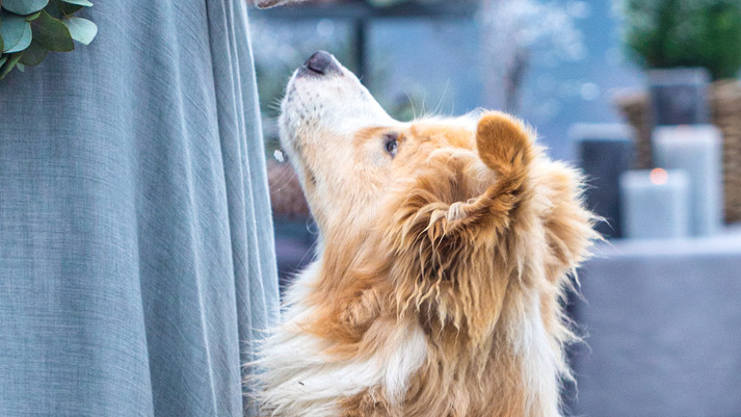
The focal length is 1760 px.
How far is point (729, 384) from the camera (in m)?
2.456
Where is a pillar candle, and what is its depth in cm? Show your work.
Pixel: (696, 168)
Opposite edges: (679, 125), (715, 231)
Apparent size = sqrt((715 - 679)^2 + (231 - 125)^2) = 112 px
Actual size ≈ 17.0 cm
Distance = focal length * actual size / apparent size = 1760 * 17.0 / 112 = 267.1 cm
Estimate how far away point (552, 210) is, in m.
1.371
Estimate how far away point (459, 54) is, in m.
2.835
